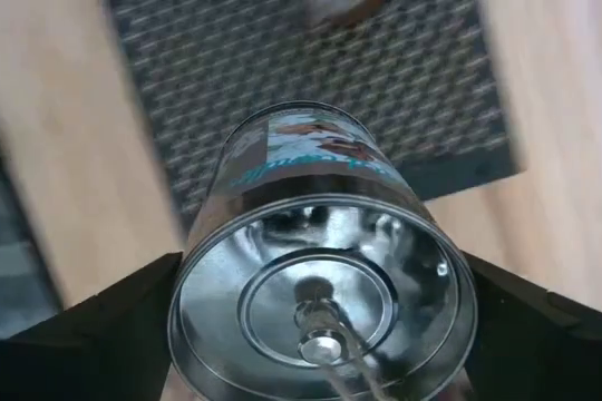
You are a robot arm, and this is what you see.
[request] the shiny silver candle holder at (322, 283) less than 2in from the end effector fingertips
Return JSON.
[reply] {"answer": true}
